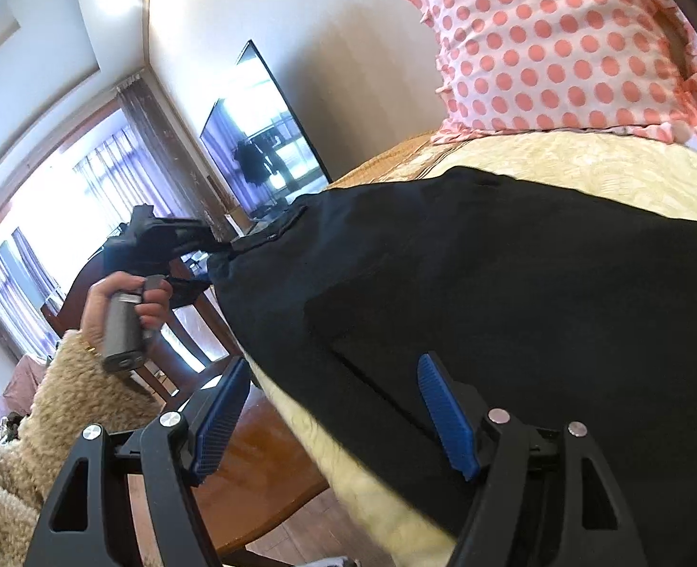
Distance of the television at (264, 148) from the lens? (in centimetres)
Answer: 108.1 centimetres.
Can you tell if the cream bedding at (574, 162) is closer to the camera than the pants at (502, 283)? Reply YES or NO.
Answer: NO.
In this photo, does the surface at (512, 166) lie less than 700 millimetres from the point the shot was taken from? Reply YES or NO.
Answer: YES.
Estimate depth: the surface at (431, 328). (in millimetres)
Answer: 154 millimetres.
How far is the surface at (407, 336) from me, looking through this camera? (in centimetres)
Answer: 15.8 centimetres.
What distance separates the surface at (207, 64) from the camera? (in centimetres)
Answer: 124.3 centimetres.
